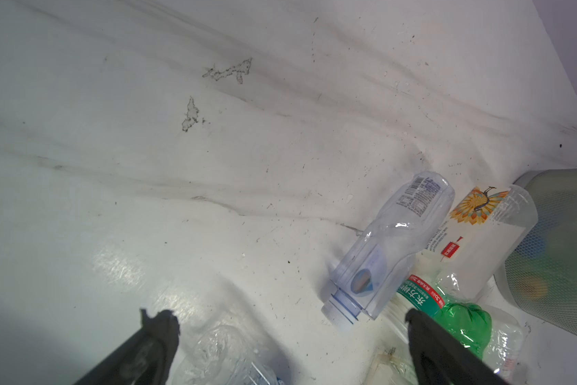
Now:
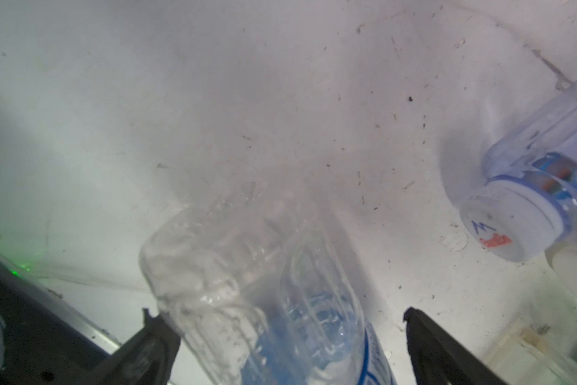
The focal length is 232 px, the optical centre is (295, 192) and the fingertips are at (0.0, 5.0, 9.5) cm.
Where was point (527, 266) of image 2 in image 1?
[371, 320]
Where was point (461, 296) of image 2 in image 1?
[342, 348]
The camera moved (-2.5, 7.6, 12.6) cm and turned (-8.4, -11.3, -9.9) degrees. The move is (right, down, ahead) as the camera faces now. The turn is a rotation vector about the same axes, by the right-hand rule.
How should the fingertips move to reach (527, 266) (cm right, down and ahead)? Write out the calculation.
Same point in image 1: (371, 320)
Lens distortion: small
Corrected for the turn = (371, 320) rotated by (8.4, 11.3, 9.9) degrees = (396, 301)
Parallax in x = 396 - 527 = -131 px
Pixels from centre = 396 - 295 = 101 px
Depth = (focal length * move right - pixels from centre * move ahead) / parallax = (232 * (-2.5) - 101 * 12.6) / (-131) = (-580 - 1272.6) / (-131) = -1852.6 / (-131) = 14.1 cm
Right of the camera ≈ 14.2 cm
Down from the camera ≈ 4.3 cm
Offset = (right, down, depth) - fingertips = (14.2, 4.3, 14.1) - (0.0, 5.0, 9.5) = (14.2, -0.7, 4.6) cm
Would the fingertips close on that exact spot? no
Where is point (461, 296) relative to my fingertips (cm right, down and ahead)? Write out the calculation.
Same point in image 1: (342, 348)
Lens distortion: small
Corrected for the turn = (342, 348) rotated by (8.4, 11.3, 9.9) degrees = (361, 318)
Parallax in x = 361 - 461 = -100 px
Pixels from centre = 361 - 295 = 66 px
Depth = (focal length * move right - pixels from centre * move ahead) / parallax = (232 * (-2.5) - 66 * 12.6) / (-100) = (-580 - 831.6) / (-100) = -1411.6 / (-100) = 14.1 cm
Right of the camera ≈ 10.2 cm
Down from the camera ≈ 6.0 cm
Offset = (right, down, depth) - fingertips = (10.2, 6.0, 14.1) - (0.0, 5.0, 9.5) = (10.2, 1.0, 4.6) cm
Would the fingertips close on that exact spot? no
